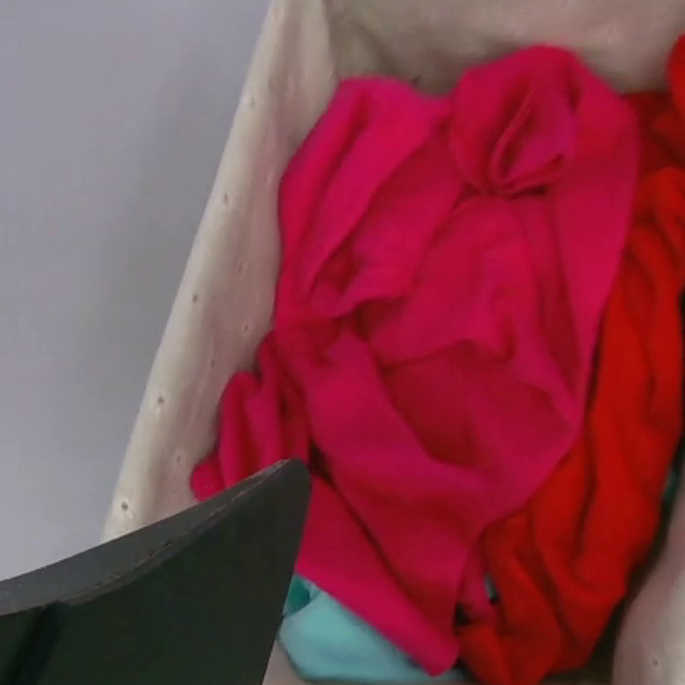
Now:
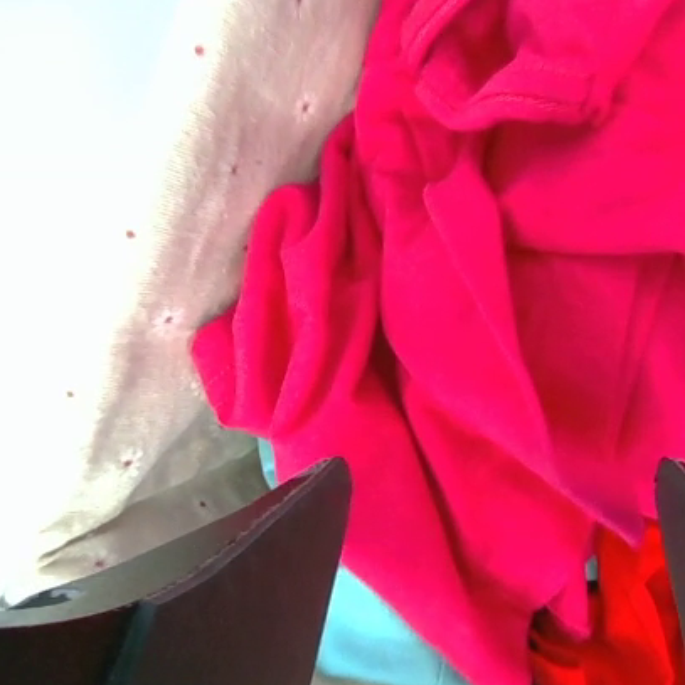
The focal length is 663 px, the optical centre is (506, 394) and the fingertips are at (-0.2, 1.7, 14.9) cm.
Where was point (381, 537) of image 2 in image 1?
[337, 565]
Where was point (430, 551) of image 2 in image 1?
[371, 572]
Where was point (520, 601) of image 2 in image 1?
[439, 591]
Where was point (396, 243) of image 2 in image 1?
[313, 387]
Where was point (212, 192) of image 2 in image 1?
[202, 376]
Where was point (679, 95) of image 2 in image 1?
[446, 274]
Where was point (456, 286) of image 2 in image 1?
[353, 397]
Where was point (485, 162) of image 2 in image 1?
[356, 330]
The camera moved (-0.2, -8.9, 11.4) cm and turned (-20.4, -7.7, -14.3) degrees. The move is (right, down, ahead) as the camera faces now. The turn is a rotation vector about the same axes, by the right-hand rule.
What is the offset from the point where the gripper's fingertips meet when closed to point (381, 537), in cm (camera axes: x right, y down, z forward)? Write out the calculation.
Match in image 1: (337, 565)
Lens distortion: small
With the camera's turn undone = (337, 565) rotated by (20.4, 7.7, 14.3) degrees = (425, 292)
Parallax in y = 292 - 537 = -245 px
Pixels from centre = 292 - 394 = -102 px
Depth = (focal length · move down - pixels from centre · move ahead) / parallax = (663 · (-8.9) - (-102) · 11.4) / (-245) = (-5900.7 - (-1162.8)) / (-245) = -4737.9 / (-245) = 19.3 cm
Right of the camera = (x - centre x) · depth / focal length = (381 - 506) · 19.3 / 663 = -3.6 cm
Down from the camera = (y - centre y) · depth / focal length = (537 - 394) · 19.3 / 663 = 4.2 cm
From the fingertips = (right, down, depth) - fingertips = (-3.6, 4.2, 19.3) - (-0.2, 1.7, 14.9) = (-3.4, 2.5, 4.4) cm
Would closing now pinch that exact spot? no
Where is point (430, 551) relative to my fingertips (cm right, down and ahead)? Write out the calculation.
Match in image 1: (371, 572)
Lens distortion: small
With the camera's turn undone = (371, 572) rotated by (20.4, 7.7, 14.3) degrees = (455, 306)
Parallax in y = 306 - 551 = -245 px
Pixels from centre = 306 - 394 = -88 px
Depth = (focal length · move down - pixels from centre · move ahead) / parallax = (663 · (-8.9) - (-88) · 11.4) / (-245) = (-5900.7 - (-1003.2)) / (-245) = -4897.5 / (-245) = 20.0 cm
Right of the camera = (x - centre x) · depth / focal length = (430 - 506) · 20.0 / 663 = -2.3 cm
Down from the camera = (y - centre y) · depth / focal length = (551 - 394) · 20.0 / 663 = 4.7 cm
From the fingertips = (right, down, depth) - fingertips = (-2.3, 4.7, 20.0) - (-0.2, 1.7, 14.9) = (-2.1, 3.0, 5.1) cm
Would closing now pinch that exact spot? no
